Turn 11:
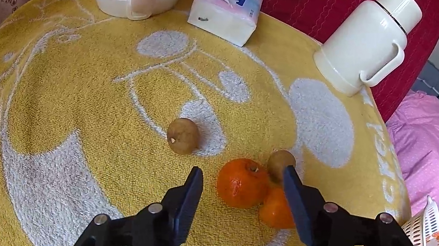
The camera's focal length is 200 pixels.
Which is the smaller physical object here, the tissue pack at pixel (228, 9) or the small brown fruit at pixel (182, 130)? The small brown fruit
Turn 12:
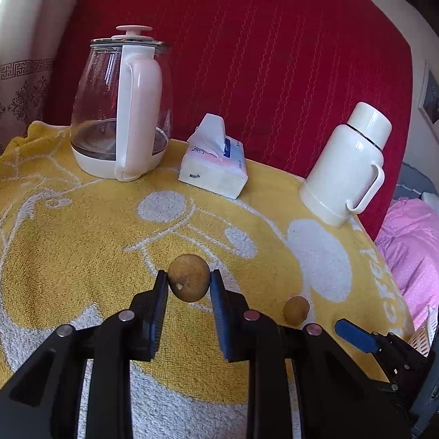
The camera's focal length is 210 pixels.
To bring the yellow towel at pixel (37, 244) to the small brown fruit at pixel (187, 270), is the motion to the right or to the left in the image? Right
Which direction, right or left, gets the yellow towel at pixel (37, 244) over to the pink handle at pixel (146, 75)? Right
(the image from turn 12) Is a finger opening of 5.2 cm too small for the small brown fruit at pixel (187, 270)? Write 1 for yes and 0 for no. 0
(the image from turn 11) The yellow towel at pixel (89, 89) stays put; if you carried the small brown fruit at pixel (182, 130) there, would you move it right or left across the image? Left
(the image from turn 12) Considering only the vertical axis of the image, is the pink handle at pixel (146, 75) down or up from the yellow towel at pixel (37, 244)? Up
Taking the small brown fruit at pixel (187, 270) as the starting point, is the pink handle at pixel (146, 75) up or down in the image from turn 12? Up
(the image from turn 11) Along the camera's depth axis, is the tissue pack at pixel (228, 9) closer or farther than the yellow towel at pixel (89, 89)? Farther
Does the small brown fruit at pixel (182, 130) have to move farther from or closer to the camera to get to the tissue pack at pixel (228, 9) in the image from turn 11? Farther
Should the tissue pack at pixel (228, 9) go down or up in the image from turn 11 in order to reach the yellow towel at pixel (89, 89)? Down
